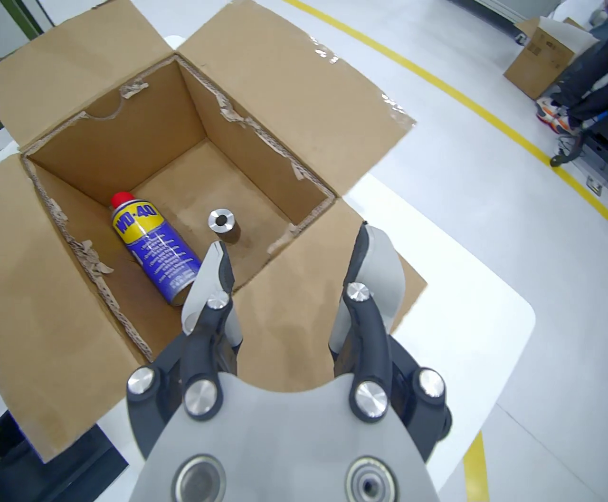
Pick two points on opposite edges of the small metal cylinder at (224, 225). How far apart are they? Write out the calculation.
True size ~ 3.7 cm
Edge pixels: (216, 234), (234, 216)
Size in pixels = sqrt((234 - 216)**2 + (234 - 216)**2) = 25 px
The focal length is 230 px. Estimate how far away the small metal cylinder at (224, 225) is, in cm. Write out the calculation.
Depth = focal length * true size / size in pixels = 230 * 3.7 / 25 = 34.0 cm
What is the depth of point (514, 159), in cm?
126.0
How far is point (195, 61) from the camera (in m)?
0.281
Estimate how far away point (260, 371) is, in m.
0.187
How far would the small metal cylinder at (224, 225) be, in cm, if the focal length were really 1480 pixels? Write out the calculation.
Depth = focal length * true size / size in pixels = 1480 * 3.7 / 25 = 219.0 cm
